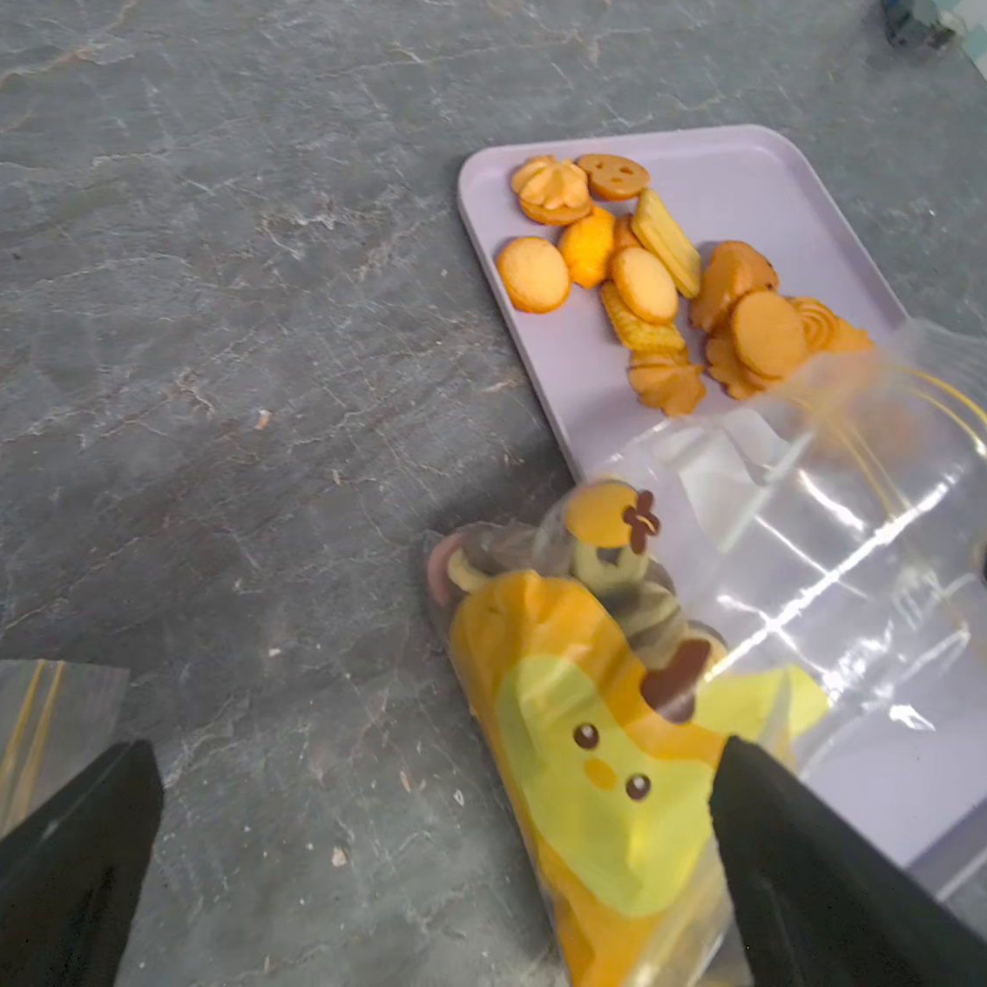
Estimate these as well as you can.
From the lens, the tray seen at 941,788 is about 27 centimeters away.
Compared with the jaws, the tray seen at 941,788 is off to the right.
In the camera picture, the jaws need to travel toward the tray seen at 941,788 by going down.
